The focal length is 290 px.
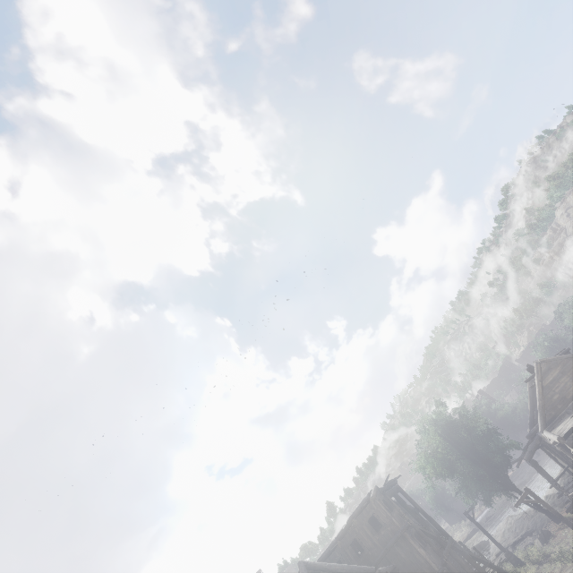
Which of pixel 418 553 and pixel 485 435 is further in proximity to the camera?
pixel 485 435

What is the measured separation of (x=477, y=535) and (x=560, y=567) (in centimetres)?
4192

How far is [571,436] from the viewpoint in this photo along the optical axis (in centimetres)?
1869

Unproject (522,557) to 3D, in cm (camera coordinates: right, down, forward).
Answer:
(1935, 2221, 2350)

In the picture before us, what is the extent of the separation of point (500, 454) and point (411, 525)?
1206 cm

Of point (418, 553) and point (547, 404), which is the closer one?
point (418, 553)

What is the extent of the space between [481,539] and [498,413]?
22.4 metres

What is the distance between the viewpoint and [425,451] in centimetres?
3070

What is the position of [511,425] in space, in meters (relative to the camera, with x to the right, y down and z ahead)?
(45.22, 27.96, 57.53)

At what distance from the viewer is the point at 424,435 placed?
105 ft

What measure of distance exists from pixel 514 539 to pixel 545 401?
2109cm

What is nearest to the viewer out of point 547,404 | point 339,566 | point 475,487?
point 339,566

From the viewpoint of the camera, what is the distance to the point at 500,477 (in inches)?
1125

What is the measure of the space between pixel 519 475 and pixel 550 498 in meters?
30.9

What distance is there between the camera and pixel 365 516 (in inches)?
886

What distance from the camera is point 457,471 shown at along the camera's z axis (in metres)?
29.2

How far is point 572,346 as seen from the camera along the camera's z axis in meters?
60.2

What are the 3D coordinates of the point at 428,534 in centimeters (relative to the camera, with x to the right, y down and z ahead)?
(1134, 1985, 2289)

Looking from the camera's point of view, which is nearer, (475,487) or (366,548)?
(366,548)

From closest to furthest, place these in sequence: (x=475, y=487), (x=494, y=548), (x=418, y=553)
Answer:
1. (x=418, y=553)
2. (x=475, y=487)
3. (x=494, y=548)

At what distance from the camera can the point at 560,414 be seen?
69.3 ft

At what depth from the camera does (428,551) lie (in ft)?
67.2

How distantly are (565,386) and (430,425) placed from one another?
14907 millimetres
